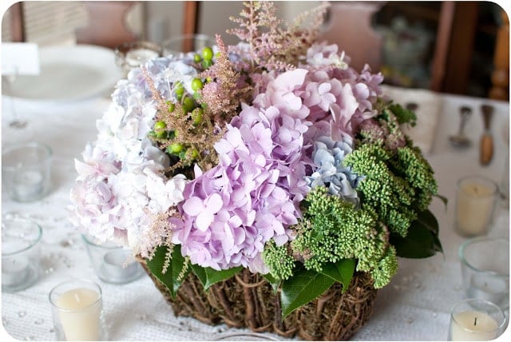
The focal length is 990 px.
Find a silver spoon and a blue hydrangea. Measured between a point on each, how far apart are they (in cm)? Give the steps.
Silver spoon: pixel (461, 133), depth ≈ 131.3 cm
Blue hydrangea: pixel (334, 169), depth ≈ 86.8 cm
Offset across the image ≈ 20.9 cm
Depth offset = 131.3 - 86.8 = 44.5 cm
Total distance = sqrt(offset across the image^2 + depth offset^2) = sqrt(20.9^2 + 44.5^2) = 49.2 cm
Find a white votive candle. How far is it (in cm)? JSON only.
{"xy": [474, 205], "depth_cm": 110.2}
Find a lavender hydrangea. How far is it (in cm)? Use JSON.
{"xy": [248, 184], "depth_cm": 84.3}
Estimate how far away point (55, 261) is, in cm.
107.0
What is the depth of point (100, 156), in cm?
90.5
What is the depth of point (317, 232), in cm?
85.3
